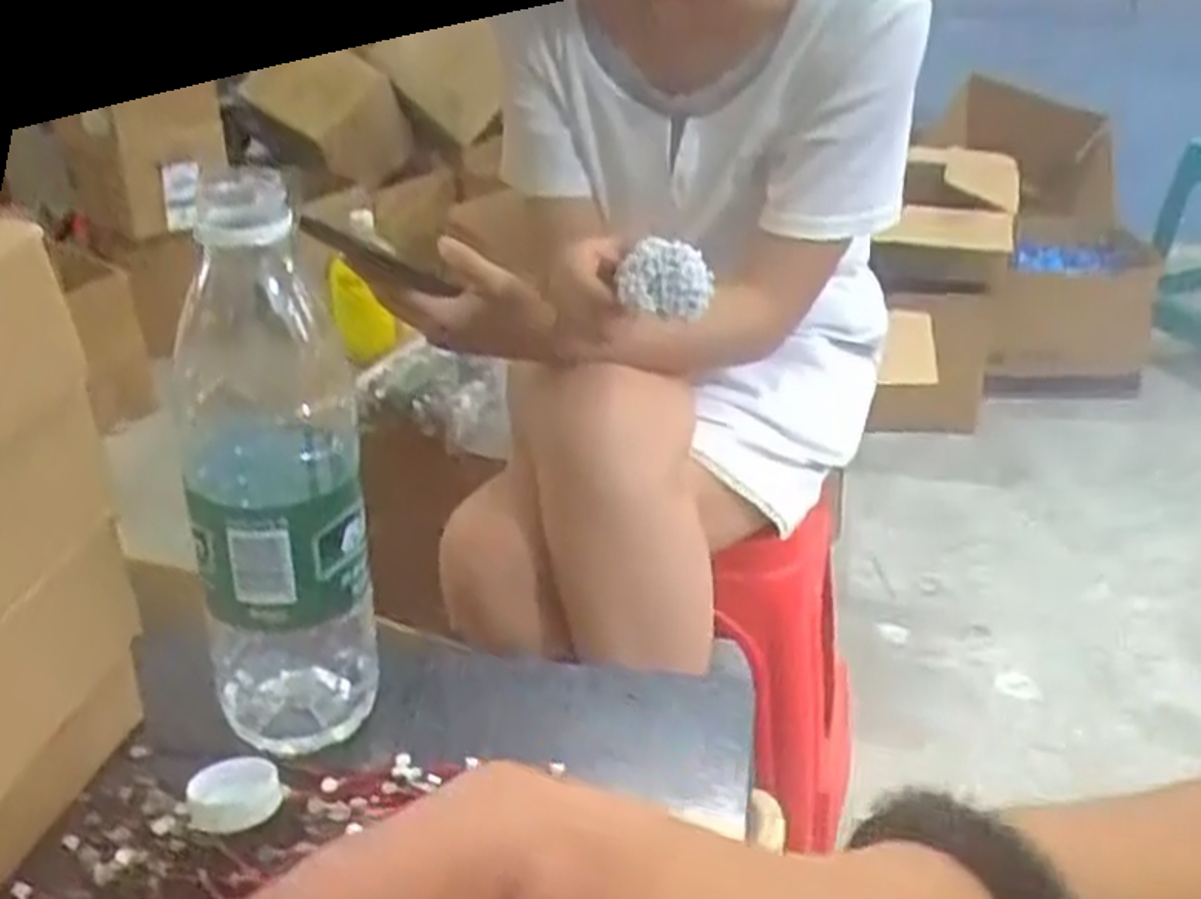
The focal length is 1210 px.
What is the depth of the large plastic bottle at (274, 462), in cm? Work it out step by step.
Opposite edges: (241, 165), (293, 759)
Real size ≈ 22.4 cm
Size in pixels = √((293 - 241)² + (759 - 165)²) = 596 px
Depth = focal length · real size / size in pixels = 1210 · 22.4 / 596 = 45.5 cm
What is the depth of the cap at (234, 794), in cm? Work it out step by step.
Opposite edges: (185, 794), (284, 794)
Real size ≈ 3.7 cm
Size in pixels = 284 - 185 = 99 px
Depth = focal length · real size / size in pixels = 1210 · 3.7 / 99 = 45.2 cm
